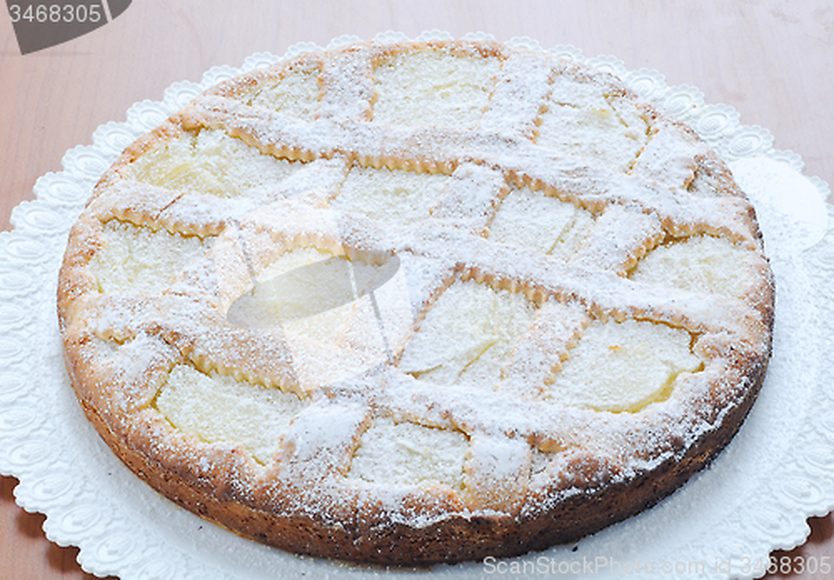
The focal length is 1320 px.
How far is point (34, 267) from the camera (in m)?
0.54
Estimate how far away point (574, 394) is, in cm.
45.6
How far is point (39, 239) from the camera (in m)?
0.56
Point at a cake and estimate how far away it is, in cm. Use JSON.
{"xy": [419, 305], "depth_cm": 47.8}
